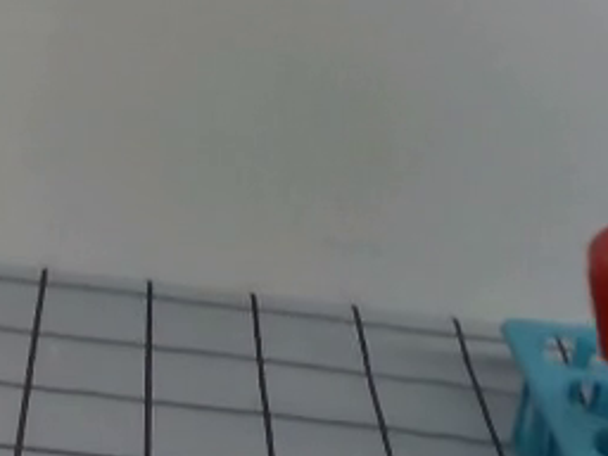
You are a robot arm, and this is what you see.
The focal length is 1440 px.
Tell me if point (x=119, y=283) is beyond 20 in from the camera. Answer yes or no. yes
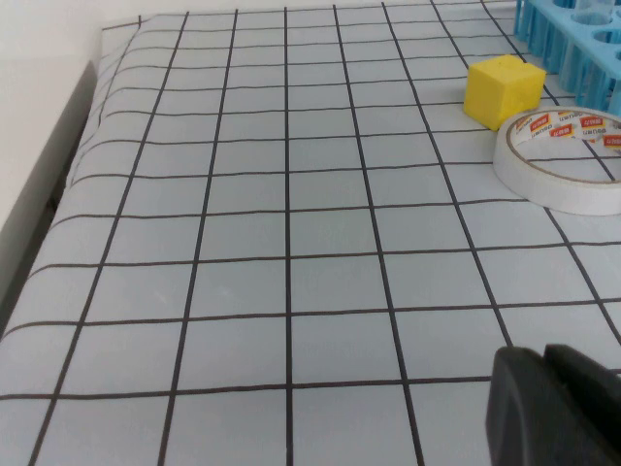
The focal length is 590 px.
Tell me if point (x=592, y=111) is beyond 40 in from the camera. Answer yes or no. no
